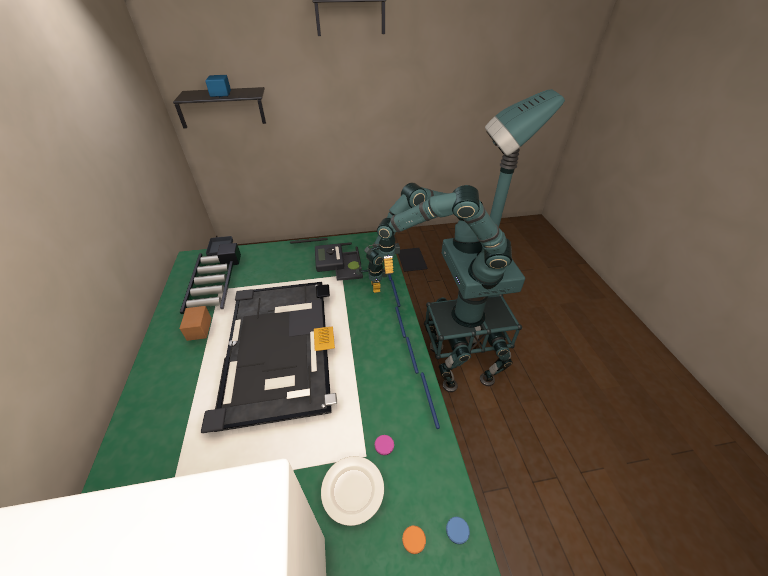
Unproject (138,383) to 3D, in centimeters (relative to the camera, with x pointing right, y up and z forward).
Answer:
(-103.3, -40.2, 149.1)

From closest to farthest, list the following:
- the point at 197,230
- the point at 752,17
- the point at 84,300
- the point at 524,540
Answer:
the point at 84,300, the point at 524,540, the point at 752,17, the point at 197,230

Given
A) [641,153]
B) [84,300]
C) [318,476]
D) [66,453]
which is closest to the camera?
[318,476]

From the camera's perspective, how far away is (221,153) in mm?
2864

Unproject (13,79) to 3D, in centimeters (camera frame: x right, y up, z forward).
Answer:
(-135.8, 76.4, 129.9)

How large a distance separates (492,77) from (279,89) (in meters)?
1.666

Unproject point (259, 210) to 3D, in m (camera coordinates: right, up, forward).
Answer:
(-1.143, 0.712, 3.256)

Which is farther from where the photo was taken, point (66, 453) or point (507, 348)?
point (507, 348)

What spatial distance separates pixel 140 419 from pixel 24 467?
0.326 metres

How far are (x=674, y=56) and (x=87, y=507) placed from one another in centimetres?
340.7

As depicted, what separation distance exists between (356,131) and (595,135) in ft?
6.552

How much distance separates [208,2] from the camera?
7.347 ft

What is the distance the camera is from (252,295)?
1821 mm

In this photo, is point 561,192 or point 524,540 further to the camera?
point 561,192

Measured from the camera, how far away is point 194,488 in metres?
0.641

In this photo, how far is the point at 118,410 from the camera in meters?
1.403

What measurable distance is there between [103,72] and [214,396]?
1808 mm

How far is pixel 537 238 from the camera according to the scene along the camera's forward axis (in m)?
3.523

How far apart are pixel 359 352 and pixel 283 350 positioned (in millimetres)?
337

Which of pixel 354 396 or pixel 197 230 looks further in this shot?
pixel 197 230

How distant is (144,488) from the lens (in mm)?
641

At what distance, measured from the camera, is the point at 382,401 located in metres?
1.431

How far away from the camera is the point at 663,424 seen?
2127mm
